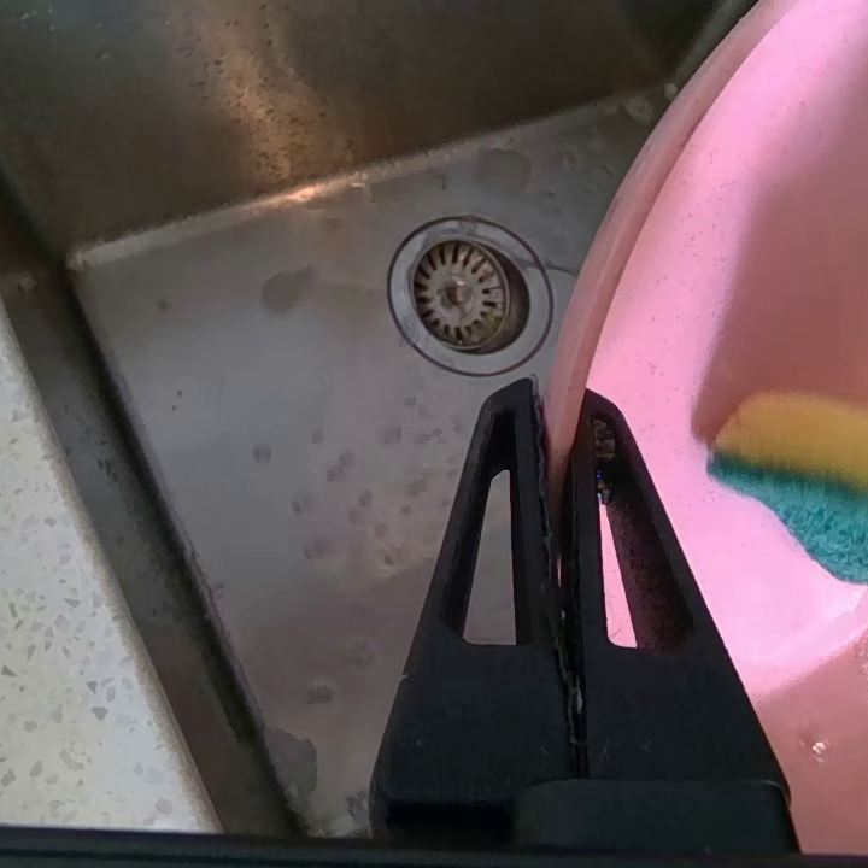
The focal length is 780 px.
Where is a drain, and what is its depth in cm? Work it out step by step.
Location: (469, 293)
Edge pixels: (389, 296), (550, 296)
Span in the image = 550 − 389 = 161 px
Real span ≈ 11.5 cm
Depth = focal length × real span / span in the image = 780 × 11.5 / 161 = 55.7 cm
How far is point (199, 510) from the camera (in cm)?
45.9
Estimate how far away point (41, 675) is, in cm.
24.2
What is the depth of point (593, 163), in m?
0.590
